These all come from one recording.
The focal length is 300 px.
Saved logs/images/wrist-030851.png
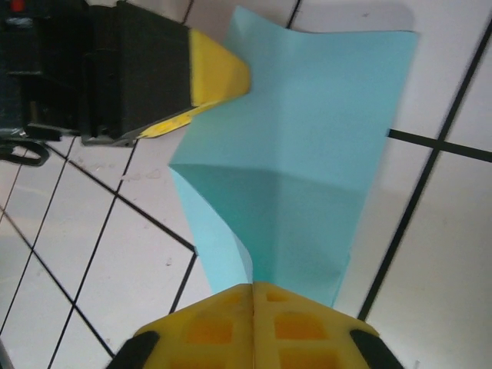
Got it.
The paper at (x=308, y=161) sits 157 millimetres from the camera.
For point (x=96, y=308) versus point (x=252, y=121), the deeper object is point (x=96, y=308).
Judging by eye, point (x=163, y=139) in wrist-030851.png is 226 millimetres from the camera.
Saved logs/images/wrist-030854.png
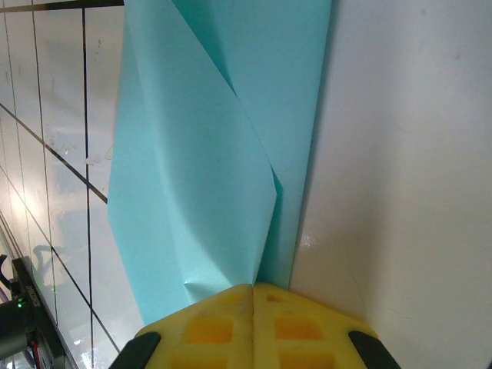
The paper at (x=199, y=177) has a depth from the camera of 93 millimetres.
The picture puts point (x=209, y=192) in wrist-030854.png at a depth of 92 millimetres.
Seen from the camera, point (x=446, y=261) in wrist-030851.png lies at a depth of 120 millimetres.
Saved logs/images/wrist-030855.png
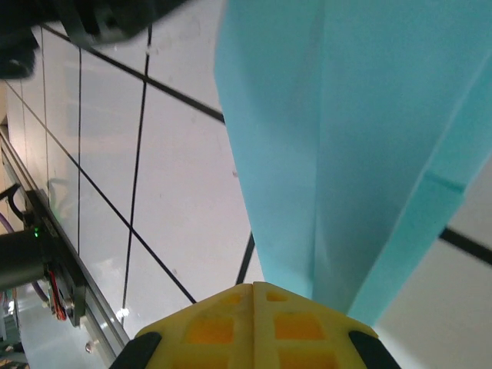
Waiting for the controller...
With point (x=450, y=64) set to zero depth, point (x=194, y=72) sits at 68 millimetres.
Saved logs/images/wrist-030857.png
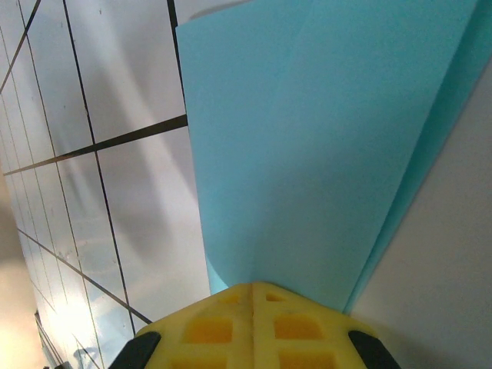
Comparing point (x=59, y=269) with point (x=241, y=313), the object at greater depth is point (x=59, y=269).
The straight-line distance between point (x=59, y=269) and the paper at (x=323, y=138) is 367 millimetres.
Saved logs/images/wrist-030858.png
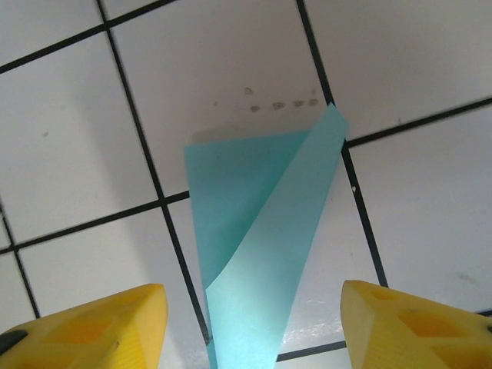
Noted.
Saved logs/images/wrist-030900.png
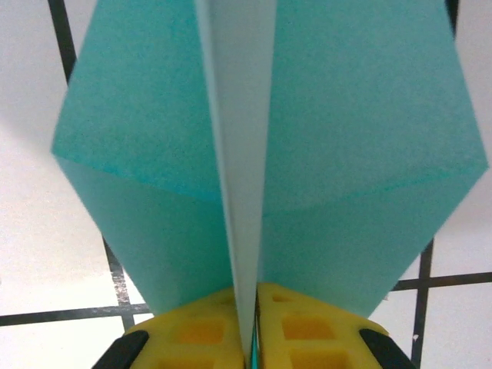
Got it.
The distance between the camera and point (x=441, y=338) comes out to 108 millimetres.
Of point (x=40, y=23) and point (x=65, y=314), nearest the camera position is point (x=40, y=23).
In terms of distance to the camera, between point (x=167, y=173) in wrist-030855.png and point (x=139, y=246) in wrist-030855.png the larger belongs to point (x=139, y=246) in wrist-030855.png.
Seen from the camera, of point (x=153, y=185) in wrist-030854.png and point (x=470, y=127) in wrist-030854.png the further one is point (x=153, y=185) in wrist-030854.png.
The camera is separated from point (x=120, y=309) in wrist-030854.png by 182 millimetres.
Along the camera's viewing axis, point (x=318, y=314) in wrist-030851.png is 70 millimetres out.
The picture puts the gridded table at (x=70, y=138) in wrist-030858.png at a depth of 171 millimetres.
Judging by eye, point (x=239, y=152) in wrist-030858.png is 158 millimetres from the camera.
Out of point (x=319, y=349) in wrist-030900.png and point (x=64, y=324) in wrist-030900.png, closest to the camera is point (x=319, y=349) in wrist-030900.png.
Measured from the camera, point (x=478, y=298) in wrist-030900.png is 103 millimetres away.
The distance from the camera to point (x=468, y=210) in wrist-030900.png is 94 millimetres.
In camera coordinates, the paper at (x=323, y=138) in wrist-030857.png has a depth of 66 millimetres.
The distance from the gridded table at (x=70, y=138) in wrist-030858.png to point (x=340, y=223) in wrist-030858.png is 155 millimetres.
